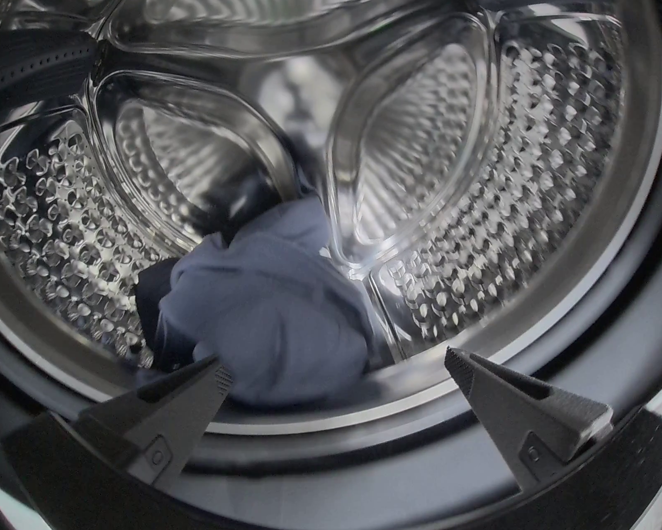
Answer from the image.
The depth at the spot at pixel x=461, y=136 is eight inches.
The range from the camera to the spot at pixel x=229, y=183 is nine inches.
The z-distance from the camera to the spot at pixel x=284, y=81 is six inches.
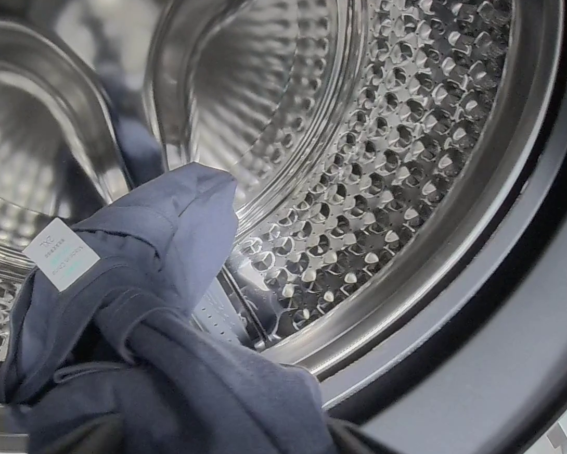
The depth at the spot at pixel x=406, y=327 is four inches.
The range from the camera to the spot at pixel x=142, y=159 is nine inches.
The z-distance from the camera to the spot at pixel x=379, y=356 is four inches.
